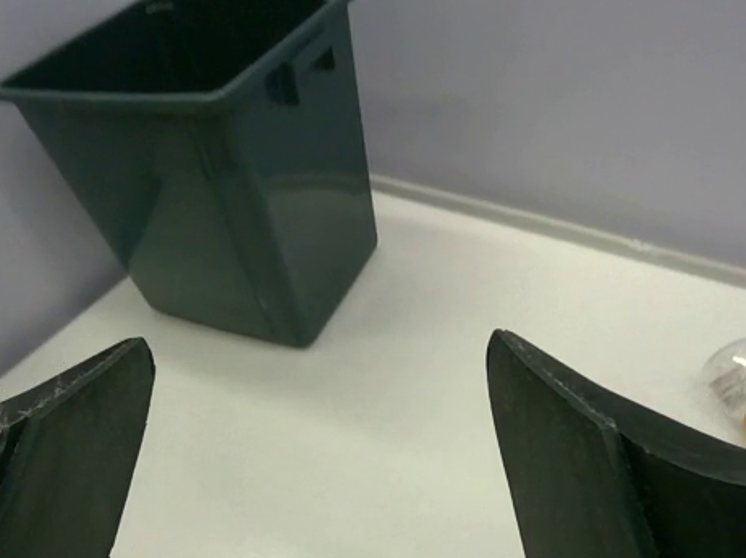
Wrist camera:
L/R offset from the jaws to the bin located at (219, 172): 10 cm to the left
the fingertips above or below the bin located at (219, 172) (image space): below
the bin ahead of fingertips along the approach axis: 35 cm
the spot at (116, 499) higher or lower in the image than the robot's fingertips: lower
